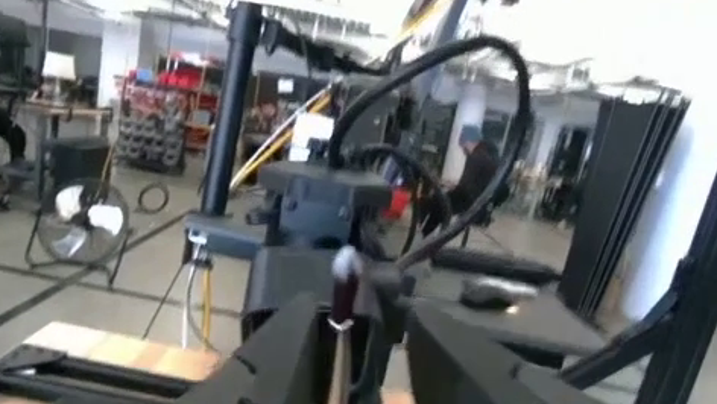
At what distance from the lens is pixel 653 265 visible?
3510 mm

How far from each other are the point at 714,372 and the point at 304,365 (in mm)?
3904

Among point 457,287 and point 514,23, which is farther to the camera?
point 514,23

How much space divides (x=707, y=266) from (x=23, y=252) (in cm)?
344.3

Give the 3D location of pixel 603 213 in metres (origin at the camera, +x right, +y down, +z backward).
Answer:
(1.810, 0.091, -3.775)

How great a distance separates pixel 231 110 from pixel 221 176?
12.7cm

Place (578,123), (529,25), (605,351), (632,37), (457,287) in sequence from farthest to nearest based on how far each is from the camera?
1. (529,25)
2. (578,123)
3. (632,37)
4. (457,287)
5. (605,351)

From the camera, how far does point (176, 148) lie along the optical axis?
15.999ft

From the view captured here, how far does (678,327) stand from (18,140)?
4.75 metres

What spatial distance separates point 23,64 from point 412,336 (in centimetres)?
470.2

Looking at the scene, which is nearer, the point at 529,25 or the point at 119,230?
the point at 119,230

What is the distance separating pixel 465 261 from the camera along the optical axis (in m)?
1.13

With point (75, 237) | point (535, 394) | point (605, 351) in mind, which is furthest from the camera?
point (75, 237)

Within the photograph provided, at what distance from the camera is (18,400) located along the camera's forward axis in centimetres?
50.3

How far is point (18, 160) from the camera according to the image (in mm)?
3967

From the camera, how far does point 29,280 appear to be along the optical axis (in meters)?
2.58

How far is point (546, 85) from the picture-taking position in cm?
455.7

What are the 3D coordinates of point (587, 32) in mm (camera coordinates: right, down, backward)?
(1905, -1414, -4345)

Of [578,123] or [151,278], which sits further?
[578,123]

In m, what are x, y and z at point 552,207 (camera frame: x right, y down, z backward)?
(1.769, 0.056, -4.659)

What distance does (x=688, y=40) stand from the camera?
352.4 cm

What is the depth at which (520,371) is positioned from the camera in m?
0.07

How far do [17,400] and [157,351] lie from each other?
177 mm
